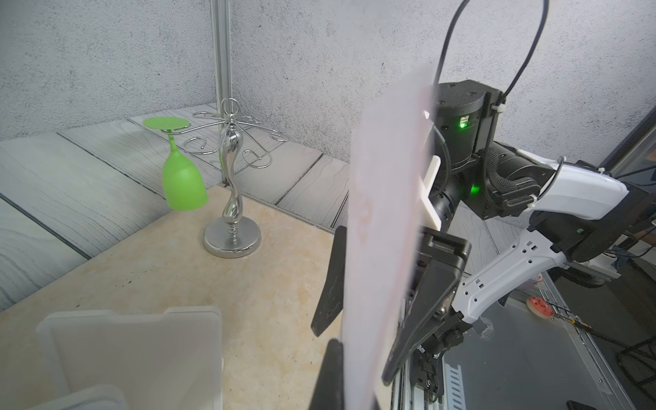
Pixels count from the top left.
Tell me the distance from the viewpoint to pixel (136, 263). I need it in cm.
51.1
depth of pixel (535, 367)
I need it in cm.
56.6
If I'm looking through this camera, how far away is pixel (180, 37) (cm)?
54.0
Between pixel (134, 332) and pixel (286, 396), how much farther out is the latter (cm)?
15.4
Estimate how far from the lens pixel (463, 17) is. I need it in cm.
47.6
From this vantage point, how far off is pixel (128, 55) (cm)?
46.2
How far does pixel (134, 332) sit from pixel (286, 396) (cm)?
26.9
